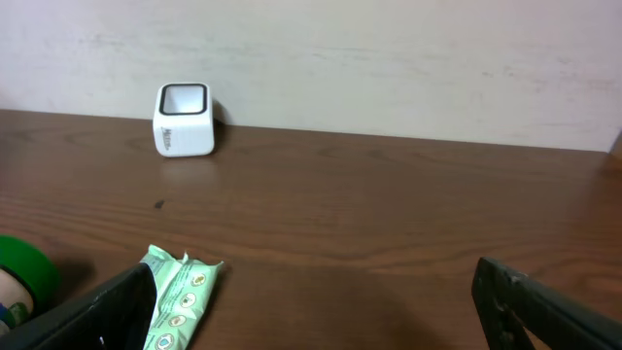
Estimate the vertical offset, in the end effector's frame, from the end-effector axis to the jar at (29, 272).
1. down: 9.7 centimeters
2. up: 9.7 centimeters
1

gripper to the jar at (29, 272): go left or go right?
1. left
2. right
1

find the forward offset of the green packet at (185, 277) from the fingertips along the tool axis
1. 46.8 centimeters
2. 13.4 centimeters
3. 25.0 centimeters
2

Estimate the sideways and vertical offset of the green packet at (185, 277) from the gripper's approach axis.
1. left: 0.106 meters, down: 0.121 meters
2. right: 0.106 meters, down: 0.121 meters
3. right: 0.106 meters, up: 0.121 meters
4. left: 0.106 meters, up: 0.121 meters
1

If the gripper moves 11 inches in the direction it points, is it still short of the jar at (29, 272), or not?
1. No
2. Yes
1

